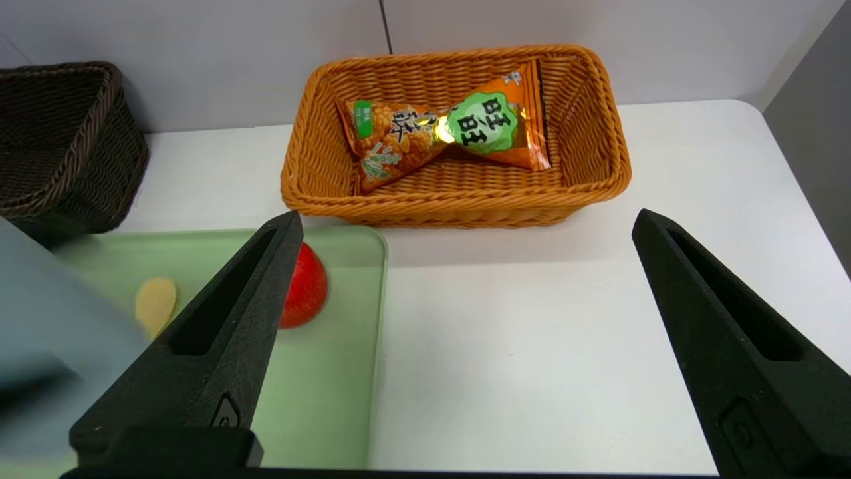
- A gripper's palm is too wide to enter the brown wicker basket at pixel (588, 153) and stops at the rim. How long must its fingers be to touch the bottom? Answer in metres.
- About 0.076 m.
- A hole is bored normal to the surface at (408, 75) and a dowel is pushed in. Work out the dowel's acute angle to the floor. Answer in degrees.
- About 16 degrees.
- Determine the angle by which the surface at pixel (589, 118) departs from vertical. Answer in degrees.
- About 17 degrees.
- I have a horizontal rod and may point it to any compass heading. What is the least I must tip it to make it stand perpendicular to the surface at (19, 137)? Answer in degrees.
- About 11 degrees.
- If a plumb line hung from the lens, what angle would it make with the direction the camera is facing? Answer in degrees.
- About 33 degrees.
